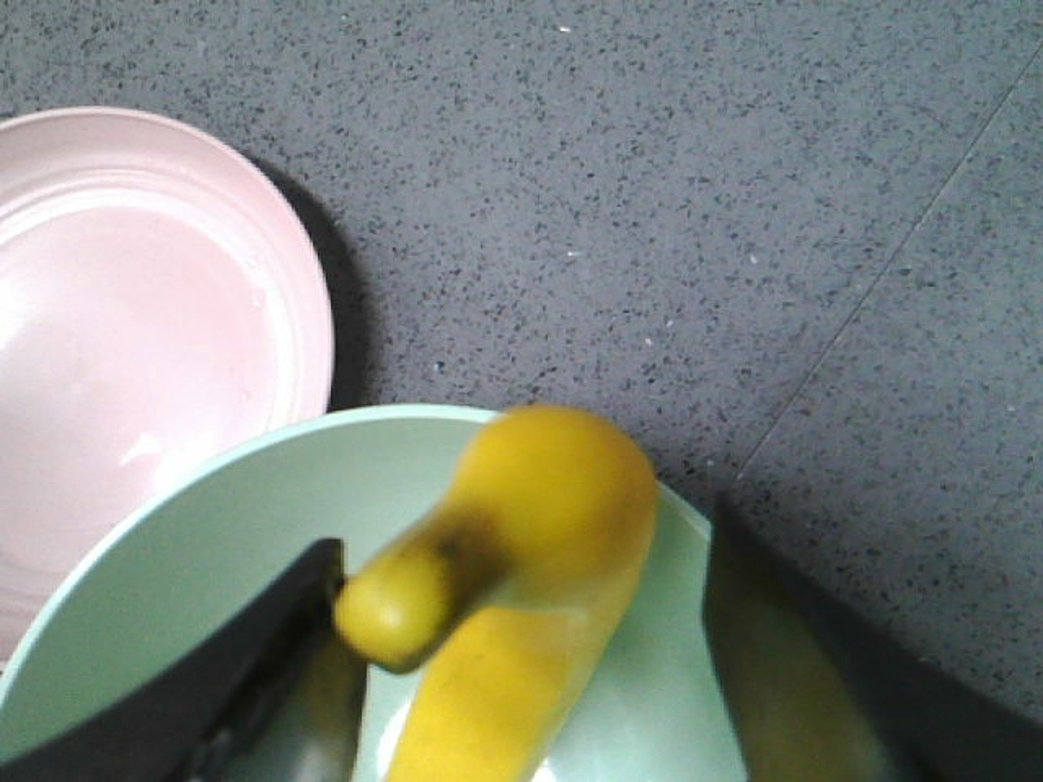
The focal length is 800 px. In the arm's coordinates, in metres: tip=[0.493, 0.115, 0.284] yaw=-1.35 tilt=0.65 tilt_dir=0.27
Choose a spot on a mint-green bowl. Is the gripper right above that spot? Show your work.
Mint-green bowl: at (356, 473)
Spot straight below the gripper: (539, 593)
Error right in the picture ≈ -0.050 m
Error up in the picture ≈ 0.033 m
Picture right, in the arm's axes = (cos(yaw), sin(yaw)) = (cos(-1.35), sin(-1.35)) = (0.219, -0.976)
Picture up, in the arm's axes = (-sin(yaw), cos(yaw)) = (0.976, 0.219)
Move = error right × picture right + error up × picture up = -0.050 × (0.219, -0.976) + 0.033 × (0.976, 0.219) = (0.021, 0.056) m
Goal = tip + move = (0.493, 0.115) + (0.021, 0.056) = (0.514, 0.171) m
Length of the move = √(0.021² + 0.056²) = 0.060 m
Lined up (within 0.02 m)? 0.060 ≥ 0.02, so no
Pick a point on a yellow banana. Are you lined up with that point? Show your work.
Yellow banana: at (509, 587)
Spot straight below the gripper: (539, 593)
Error right in the picture ≈ -0.005 m
Error up in the picture ≈ 0.001 m
Picture right, in the arm's axes = (cos(yaw), sin(yaw)) = (cos(-1.35), sin(-1.35)) = (0.219, -0.976)
Picture up, in the arm's axes = (-sin(yaw), cos(yaw)) = (0.976, 0.219)
Move = error right × picture right + error up × picture up = -0.005 × (0.219, -0.976) + 0.001 × (0.976, 0.219) = (0.000, 0.005) m
Goal = tip + move = (0.493, 0.115) + (0.000, 0.005) = (0.493, 0.120) m
Length of the move = √(0.000² + 0.005²) = 0.005 m
Lined up (within 0.02 m)? 0.005 < 0.02, so yes
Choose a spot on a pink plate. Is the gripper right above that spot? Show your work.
Pink plate: at (168, 333)
Spot straight below the gripper: (539, 593)
Error right in the picture ≈ -0.140 m
Error up in the picture ≈ 0.099 m
Picture right, in the arm's axes = (cos(yaw), sin(yaw)) = (cos(-1.35), sin(-1.35)) = (0.219, -0.976)
Picture up, in the arm's axes = (-sin(yaw), cos(yaw)) = (0.976, 0.219)
Move = error right × picture right + error up × picture up = -0.140 × (0.219, -0.976) + 0.099 × (0.976, 0.219) = (0.066, 0.158) m
Goal = tip + move = (0.493, 0.115) + (0.066, 0.158) = (0.559, 0.273) m
Length of the move = √(0.066² + 0.158²) = 0.171 m
Lined up (within 0.02 m)? 0.171 ≥ 0.02, so no
